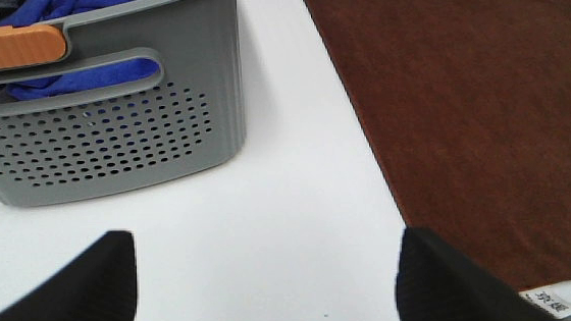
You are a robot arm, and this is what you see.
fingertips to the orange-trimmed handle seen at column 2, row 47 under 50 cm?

yes

